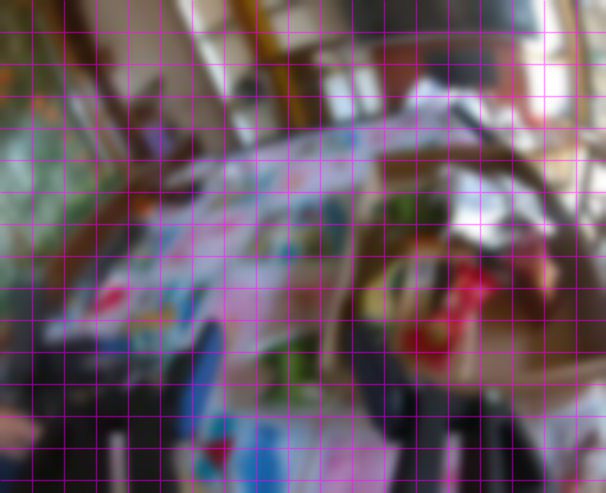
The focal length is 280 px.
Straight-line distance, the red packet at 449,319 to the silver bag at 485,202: 11.3 cm.
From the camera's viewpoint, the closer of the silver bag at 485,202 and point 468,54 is the silver bag at 485,202.
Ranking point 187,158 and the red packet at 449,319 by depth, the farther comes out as point 187,158.
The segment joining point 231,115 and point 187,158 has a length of 43.3 cm.
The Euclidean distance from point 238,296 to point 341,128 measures 49.7 cm.
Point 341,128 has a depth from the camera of 61.3 cm.
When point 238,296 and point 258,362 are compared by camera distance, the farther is point 238,296.
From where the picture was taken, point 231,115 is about 144.8 cm away.
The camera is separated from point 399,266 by 19.0 cm.
